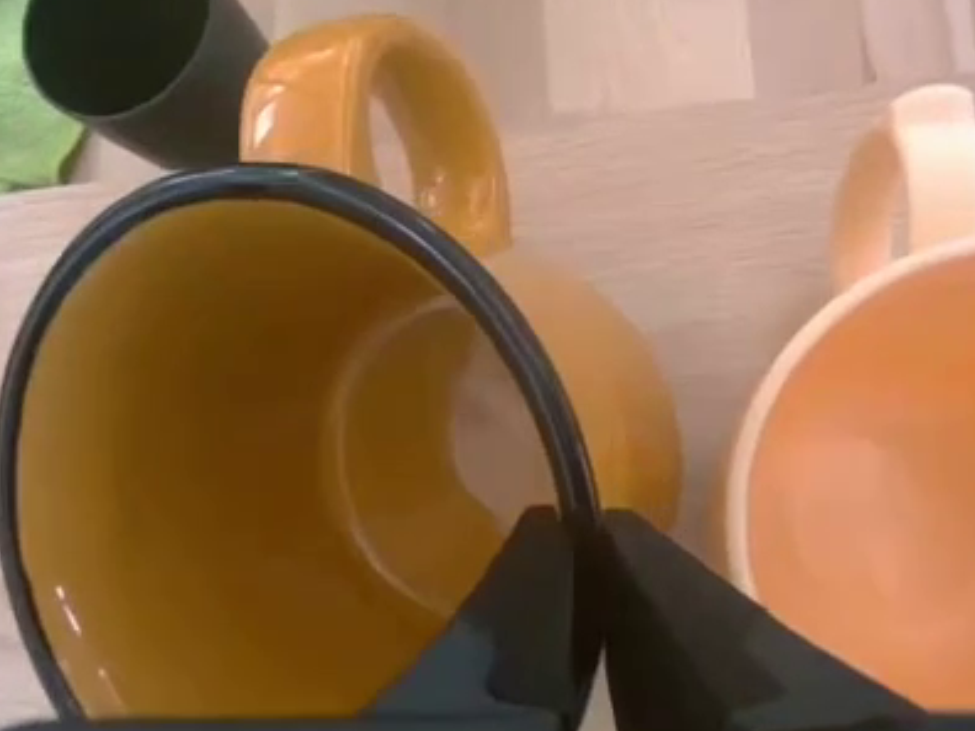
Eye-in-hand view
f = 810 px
How much further along its pointing direction must the tool tip go to reach the level of the handle at [919, 153]? Measure in millimeters. Just the number. Answer: 43
Alignment to the handle at [919, 153], two components please: lateral and vertical. Measure in millimeters. Answer: right: 60, then up: 51
How far above or below the gripper's pointing line does the amber mug at [316, 382] sit in the in-hand camera? Measure in millimeters. Answer: up: 8
What's the horizontal offset of the amber mug at [316, 382] from the tool tip in this view? Measure in millimeters. Answer: left: 45
